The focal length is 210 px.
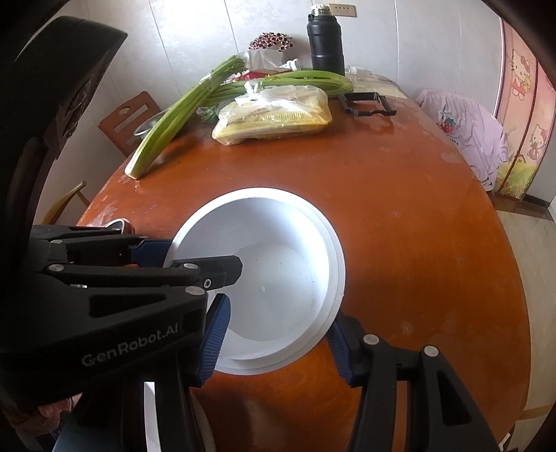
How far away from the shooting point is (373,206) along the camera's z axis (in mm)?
228

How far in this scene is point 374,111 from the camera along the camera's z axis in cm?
33.5

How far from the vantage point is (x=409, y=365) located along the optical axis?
0.198 feet

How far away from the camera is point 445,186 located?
228mm

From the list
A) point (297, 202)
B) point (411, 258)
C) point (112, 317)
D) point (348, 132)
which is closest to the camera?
point (112, 317)

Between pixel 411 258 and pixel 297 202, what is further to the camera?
pixel 411 258

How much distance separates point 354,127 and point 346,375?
1.337 ft

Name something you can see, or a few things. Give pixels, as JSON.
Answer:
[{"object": "black flask", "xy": [325, 42]}]

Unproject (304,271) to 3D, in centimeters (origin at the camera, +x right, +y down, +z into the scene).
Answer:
(2.1, 2.0, 14.9)

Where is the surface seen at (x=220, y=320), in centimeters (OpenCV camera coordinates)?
(-2.7, 3.8, 9.8)

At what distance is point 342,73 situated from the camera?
0.477m

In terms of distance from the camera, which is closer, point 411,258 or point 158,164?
point 411,258

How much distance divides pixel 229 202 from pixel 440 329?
20.5cm

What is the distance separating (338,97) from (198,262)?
19.70 inches

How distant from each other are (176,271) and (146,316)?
3.6 cm

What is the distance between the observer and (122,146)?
81.5 centimetres

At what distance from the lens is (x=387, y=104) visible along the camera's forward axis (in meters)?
0.362

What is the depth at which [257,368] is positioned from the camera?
8.9 cm
